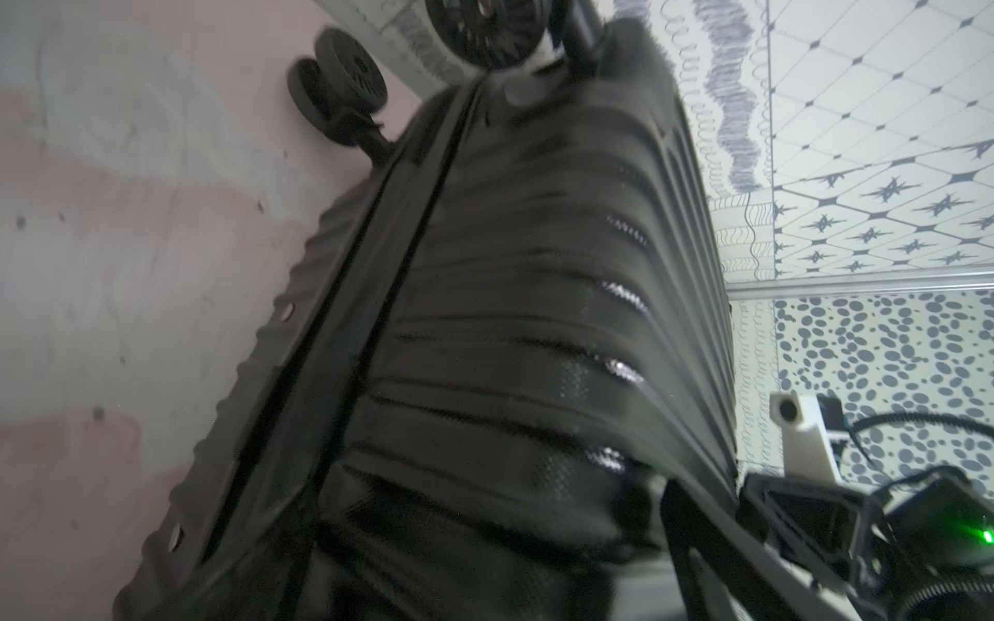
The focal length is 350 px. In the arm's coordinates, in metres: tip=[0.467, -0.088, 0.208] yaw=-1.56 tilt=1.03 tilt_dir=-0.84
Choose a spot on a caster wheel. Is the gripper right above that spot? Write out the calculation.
Caster wheel: at (350, 70)
Spot straight below the gripper: (251, 421)
Error right in the image ≈ 0.024 m
Error up in the image ≈ 0.210 m
Image right, in the arm's axes = (cos(yaw), sin(yaw)) = (cos(-1.56), sin(-1.56)) = (0.011, -1.000)
Image up, in the arm's axes = (-sin(yaw), cos(yaw)) = (1.000, 0.011)
Move = error right × image right + error up × image up = 0.024 × (0.011, -1.000) + 0.210 × (1.000, 0.011) = (0.210, -0.022) m
Target = tip + move = (0.467, -0.088) + (0.210, -0.022) = (0.677, -0.110) m
Length of the move = √(0.210² + (-0.022)²) = 0.211 m
Lined up (within 0.02 m)? 0.211 ≥ 0.02, so no
